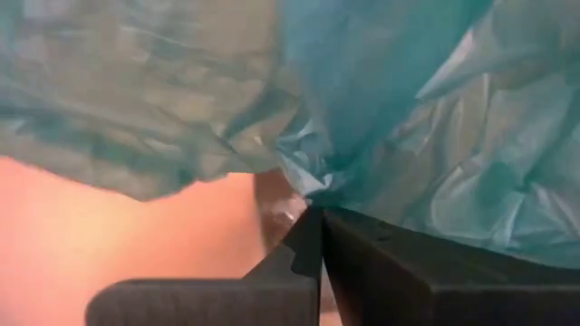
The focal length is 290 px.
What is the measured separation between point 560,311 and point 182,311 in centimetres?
4.6

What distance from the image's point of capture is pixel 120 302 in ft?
0.121

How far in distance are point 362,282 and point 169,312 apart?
0.036m

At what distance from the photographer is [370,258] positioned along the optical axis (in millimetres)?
64

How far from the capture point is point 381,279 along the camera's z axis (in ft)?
0.189

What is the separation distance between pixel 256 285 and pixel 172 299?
0.011 metres

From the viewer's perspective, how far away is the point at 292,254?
6.9 cm

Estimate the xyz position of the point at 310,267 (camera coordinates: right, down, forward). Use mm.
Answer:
(4, 22, 63)

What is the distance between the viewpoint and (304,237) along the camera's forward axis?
7.8 centimetres

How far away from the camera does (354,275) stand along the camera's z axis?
60 mm

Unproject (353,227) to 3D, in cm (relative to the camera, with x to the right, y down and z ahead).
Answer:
(1.6, 1.6, 7.4)

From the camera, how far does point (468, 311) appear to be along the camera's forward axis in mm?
35

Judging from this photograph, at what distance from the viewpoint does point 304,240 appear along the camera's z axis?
0.076 metres

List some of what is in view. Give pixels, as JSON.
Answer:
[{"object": "teal bag", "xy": [307, 192]}]
